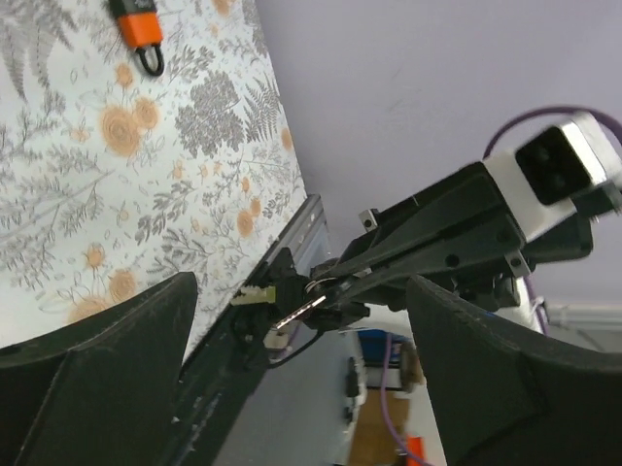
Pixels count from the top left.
Query: Which direction, left or right as seen by the camera, moves the key @ 298,314 horizontally farther from the orange-and-black padlock @ 139,25?
A. right
B. left
Result: A
Query: If the orange-and-black padlock @ 139,25 were moved to exactly where the key @ 298,314 is, would it look bigger in the photo?
A. yes
B. no
Result: A
Query: To swap the places of the key @ 298,314 and the orange-and-black padlock @ 139,25, which way in the image must the key @ 298,314 move, left or right?
A. left
B. right
Result: A
Query: After applying np.flipud to the image, which would appear lower, the key @ 298,314 or the orange-and-black padlock @ 139,25?
A. the orange-and-black padlock
B. the key
Result: A
